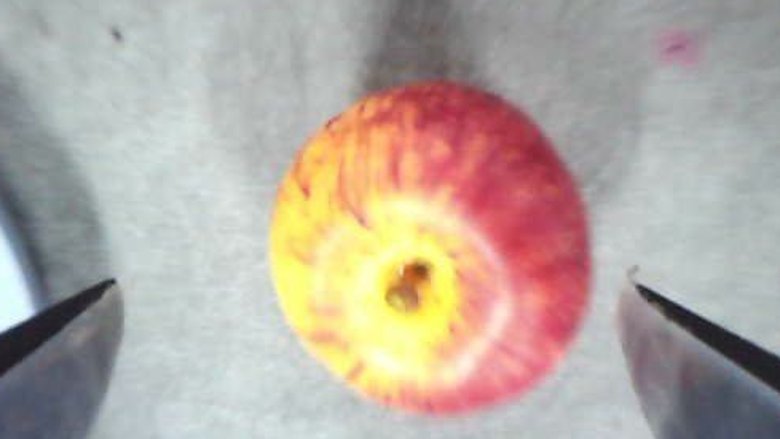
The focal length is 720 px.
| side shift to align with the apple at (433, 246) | 1 centimeter to the right |
